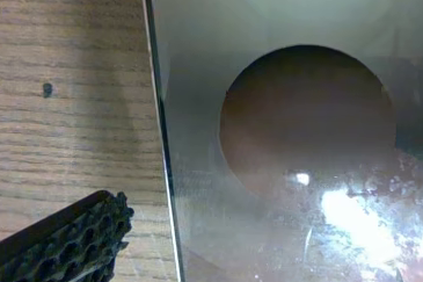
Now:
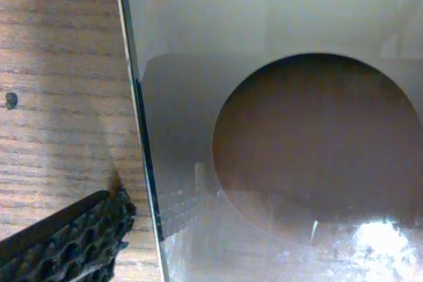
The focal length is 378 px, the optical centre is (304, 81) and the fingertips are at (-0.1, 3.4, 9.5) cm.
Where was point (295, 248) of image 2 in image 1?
[289, 214]
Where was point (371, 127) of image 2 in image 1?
[351, 107]
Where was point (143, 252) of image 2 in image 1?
[156, 225]
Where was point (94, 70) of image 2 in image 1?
[119, 62]
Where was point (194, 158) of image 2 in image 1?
[203, 139]
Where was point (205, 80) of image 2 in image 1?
[214, 70]
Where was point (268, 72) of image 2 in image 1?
[266, 61]
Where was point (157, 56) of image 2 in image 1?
[174, 52]
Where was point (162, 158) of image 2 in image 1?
[177, 139]
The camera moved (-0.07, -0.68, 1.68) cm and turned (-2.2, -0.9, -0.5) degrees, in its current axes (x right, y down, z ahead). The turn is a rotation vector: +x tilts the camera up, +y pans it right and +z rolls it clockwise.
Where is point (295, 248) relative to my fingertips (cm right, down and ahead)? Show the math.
In image 1: (289, 214)
Lens distortion: small
Without the rotation = (289, 214) rotated by (2.2, 0.9, 0.5) degrees = (294, 198)
Parallax in y = 198 - 248 = -50 px
Pixels from centre = 198 - 81 = 117 px
Depth = (focal length * move down - pixels from centre * move ahead) / parallax = (378 * (-0.68) - 117 * 1.68) / (-50) = (-257.04 - 196.56) / (-50) = -453.6 / (-50) = 9.1 cm
Right of the camera = (x - centre x) * depth / focal length = (295 - 304) * 9.1 / 378 = -0.2 cm
Down from the camera = (y - centre y) * depth / focal length = (248 - 81) * 9.1 / 378 = 4.0 cm
From the fingertips = (right, down, depth) - fingertips = (-0.2, 4.0, 9.1) - (-0.1, 3.4, 9.5) = (-0.1, 0.6, -0.4) cm
Would the fingertips close on that exact spot? yes
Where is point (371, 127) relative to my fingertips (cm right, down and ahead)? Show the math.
In image 1: (351, 107)
Lens distortion: small
Without the rotation = (351, 107) rotated by (2.2, 0.9, 0.5) degrees = (357, 93)
Parallax in y = 93 - 127 = -34 px
Pixels from centre = 93 - 81 = 12 px
Depth = (focal length * move down - pixels from centre * move ahead) / parallax = (378 * (-0.68) - 12 * 1.68) / (-34) = (-257.04 - 20.16) / (-34) = -277.2 / (-34) = 8.2 cm
Right of the camera = (x - centre x) * depth / focal length = (371 - 304) * 8.2 / 378 = 1.5 cm
Down from the camera = (y - centre y) * depth / focal length = (127 - 81) * 8.2 / 378 = 1.0 cm
From the fingertips = (right, down, depth) - fingertips = (1.5, 1.0, 8.2) - (-0.1, 3.4, 9.5) = (1.6, -2.4, -1.3) cm
Would the fingertips close on that exact spot? no
